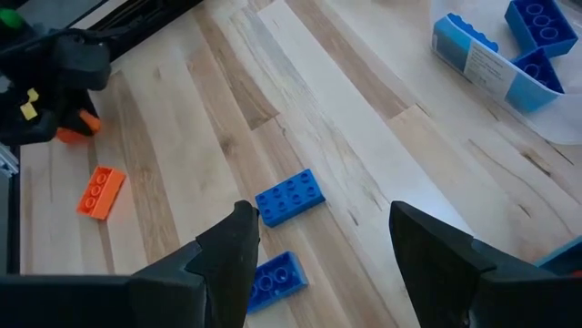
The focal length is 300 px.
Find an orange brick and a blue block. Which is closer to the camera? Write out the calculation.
Orange brick: pixel (107, 178), depth ≈ 38.0 cm
Blue block: pixel (279, 276), depth ≈ 27.0 cm
Depths: 27.0 < 38.0
Closer to the camera: blue block
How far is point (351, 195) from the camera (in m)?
0.296
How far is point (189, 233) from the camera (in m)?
0.335
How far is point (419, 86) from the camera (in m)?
0.318
